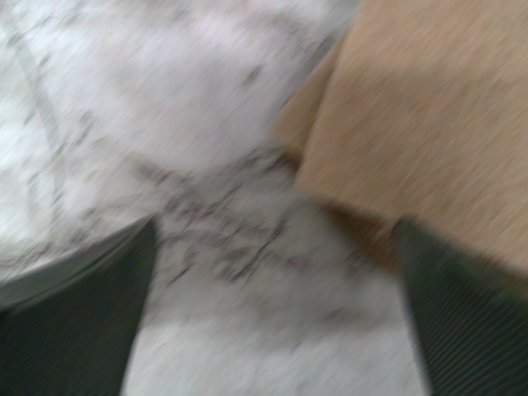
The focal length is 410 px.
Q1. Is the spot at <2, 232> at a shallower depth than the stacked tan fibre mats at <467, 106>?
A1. no

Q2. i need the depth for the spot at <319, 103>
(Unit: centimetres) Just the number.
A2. 17.5

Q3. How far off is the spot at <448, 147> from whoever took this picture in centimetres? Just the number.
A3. 15.1

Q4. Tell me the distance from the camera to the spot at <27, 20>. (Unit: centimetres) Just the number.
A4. 20.4

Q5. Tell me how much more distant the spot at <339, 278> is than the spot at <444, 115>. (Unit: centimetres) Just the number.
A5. 2.4

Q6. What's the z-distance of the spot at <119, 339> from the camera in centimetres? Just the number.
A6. 11.7

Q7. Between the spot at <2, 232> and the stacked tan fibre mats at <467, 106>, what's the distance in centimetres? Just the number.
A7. 19.8

